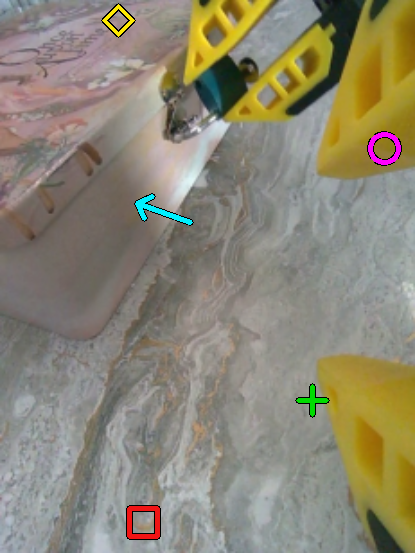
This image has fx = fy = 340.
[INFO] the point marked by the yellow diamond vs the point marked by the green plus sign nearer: the point marked by the green plus sign
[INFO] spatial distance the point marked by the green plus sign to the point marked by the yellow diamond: 26.9 centimeters
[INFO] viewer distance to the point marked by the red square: 12.6 centimeters
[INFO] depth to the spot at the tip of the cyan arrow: 18.0 centimeters
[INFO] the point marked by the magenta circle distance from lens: 7.3 centimeters
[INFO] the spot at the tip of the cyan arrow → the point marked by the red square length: 14.2 centimeters
